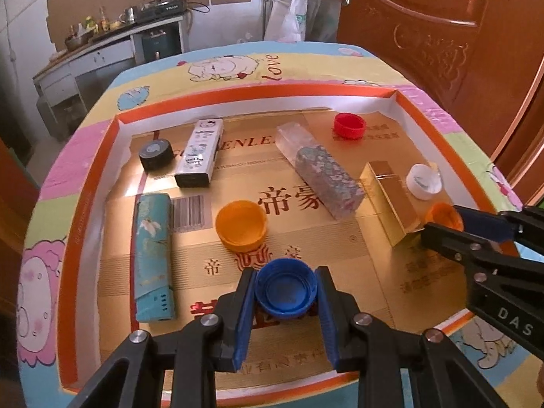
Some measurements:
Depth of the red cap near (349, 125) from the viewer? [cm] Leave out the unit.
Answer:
21.8
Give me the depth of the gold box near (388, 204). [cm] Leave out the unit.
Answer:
14.8
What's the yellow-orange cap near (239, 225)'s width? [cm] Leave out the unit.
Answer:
3.1
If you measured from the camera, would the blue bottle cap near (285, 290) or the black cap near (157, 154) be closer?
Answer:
blue bottle cap
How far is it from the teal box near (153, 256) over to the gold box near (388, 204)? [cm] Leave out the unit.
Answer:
14.9
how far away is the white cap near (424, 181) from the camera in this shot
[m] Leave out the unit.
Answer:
0.168
